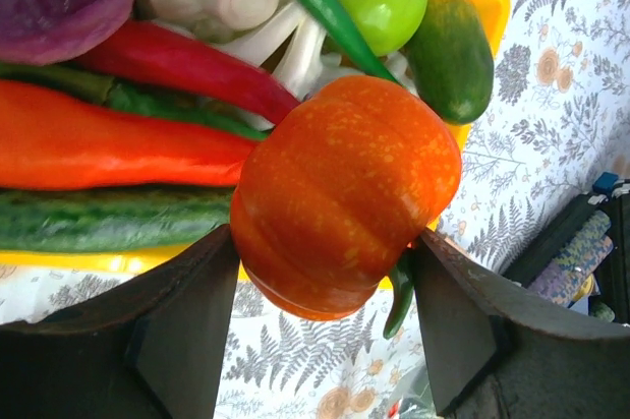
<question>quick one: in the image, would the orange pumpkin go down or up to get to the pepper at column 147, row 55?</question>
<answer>up</answer>
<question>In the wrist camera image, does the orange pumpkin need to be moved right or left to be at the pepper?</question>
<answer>left</answer>
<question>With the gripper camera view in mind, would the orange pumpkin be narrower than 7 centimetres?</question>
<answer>yes</answer>
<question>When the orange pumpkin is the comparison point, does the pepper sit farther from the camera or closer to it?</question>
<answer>farther</answer>
